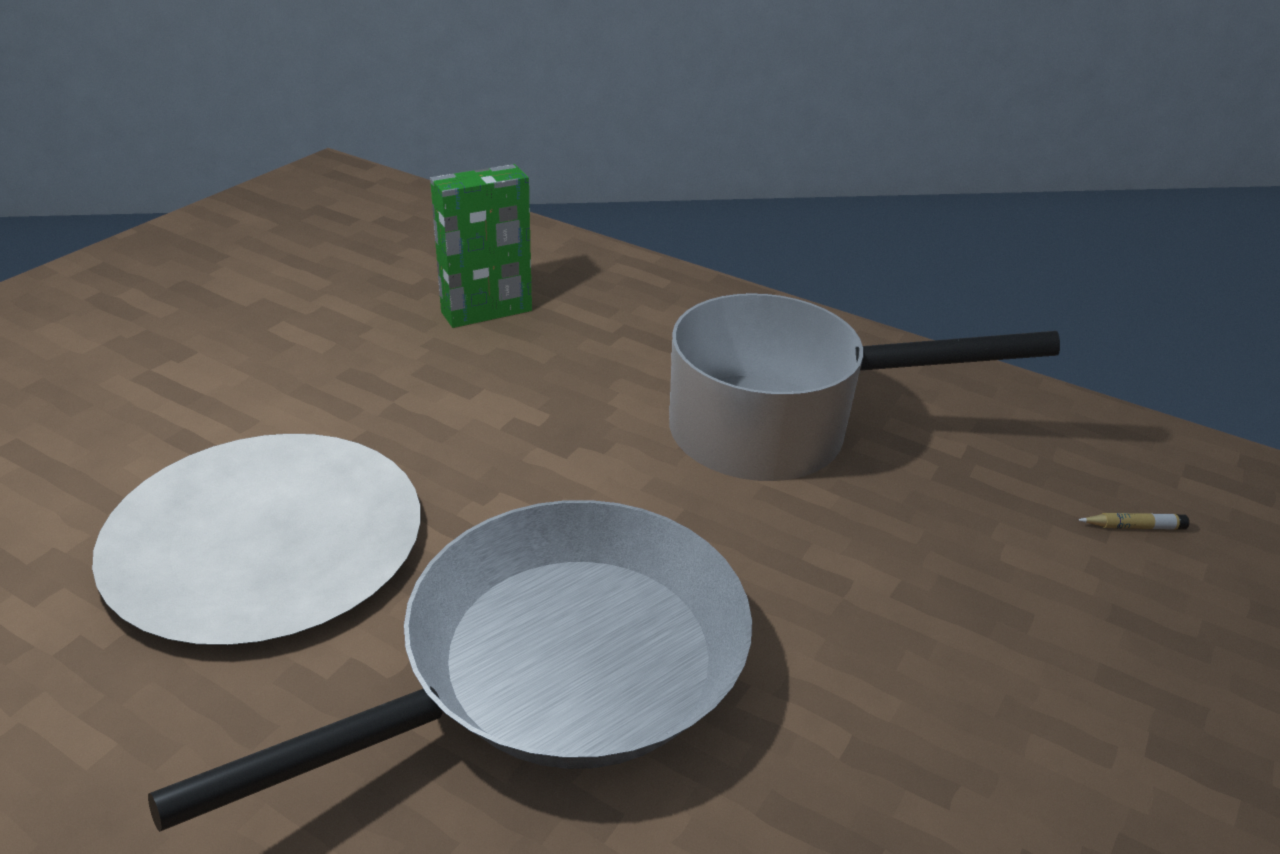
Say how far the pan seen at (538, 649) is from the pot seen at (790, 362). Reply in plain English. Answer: About 42.2 cm, straight-line.
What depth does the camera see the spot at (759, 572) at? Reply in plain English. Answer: Roughly 83.6 cm.
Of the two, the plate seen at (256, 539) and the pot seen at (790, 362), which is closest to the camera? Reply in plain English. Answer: Pretty sure it's the plate.
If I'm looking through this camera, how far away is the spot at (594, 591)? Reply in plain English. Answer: The camera is 80.6 cm from the spot at (594, 591).
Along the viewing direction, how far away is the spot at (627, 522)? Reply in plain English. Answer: About 82.5 cm from the camera.
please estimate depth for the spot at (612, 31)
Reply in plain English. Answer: About 290.2 cm from the camera.
